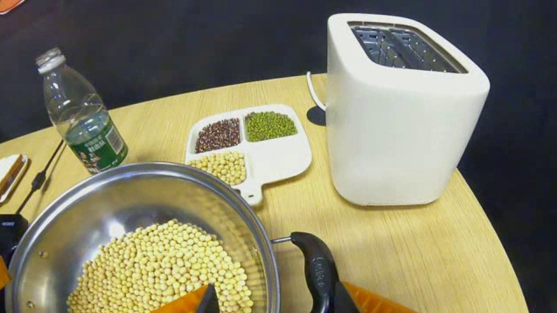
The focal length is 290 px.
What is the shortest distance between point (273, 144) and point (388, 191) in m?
0.150

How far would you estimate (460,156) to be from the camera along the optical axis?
208 millimetres

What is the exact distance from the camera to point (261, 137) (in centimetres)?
34.7

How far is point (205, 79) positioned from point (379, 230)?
0.475 m

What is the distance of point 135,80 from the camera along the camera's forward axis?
52.9 cm

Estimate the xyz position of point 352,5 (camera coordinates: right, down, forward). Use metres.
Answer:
(0.142, -0.326, 0.451)

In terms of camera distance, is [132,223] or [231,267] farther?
[132,223]

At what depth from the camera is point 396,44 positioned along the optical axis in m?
0.258

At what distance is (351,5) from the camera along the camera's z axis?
1.481ft

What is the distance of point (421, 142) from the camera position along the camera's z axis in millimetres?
196

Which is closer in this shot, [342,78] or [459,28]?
[342,78]

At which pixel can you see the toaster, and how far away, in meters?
(401, 108), 0.180 meters

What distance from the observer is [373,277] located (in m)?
0.205

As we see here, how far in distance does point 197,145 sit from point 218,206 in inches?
6.52

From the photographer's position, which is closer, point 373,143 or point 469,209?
point 373,143

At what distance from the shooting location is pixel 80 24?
1.314 ft

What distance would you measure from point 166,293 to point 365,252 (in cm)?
17.8

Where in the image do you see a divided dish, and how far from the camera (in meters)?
(248, 148), 0.332 meters

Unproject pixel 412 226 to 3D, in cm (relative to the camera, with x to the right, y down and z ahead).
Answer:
(12.8, 7.4, 23.8)
